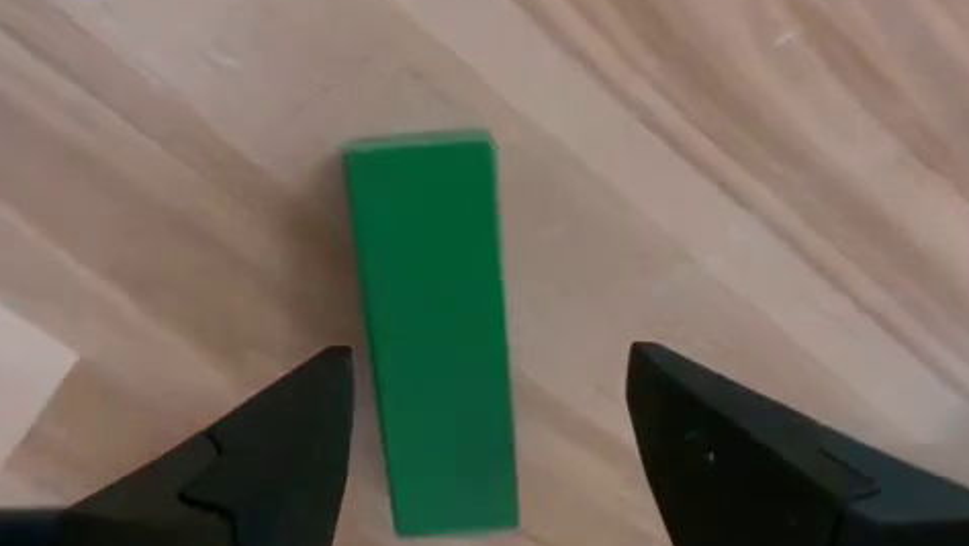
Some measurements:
Aligning the TCP with the green block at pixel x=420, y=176 requires a shift to the left.
In the pointing direction, the distance still to close between the jaws and the green block is 0.9 centimeters.
To point right at the green block, the image-frame shift for the gripper is up.
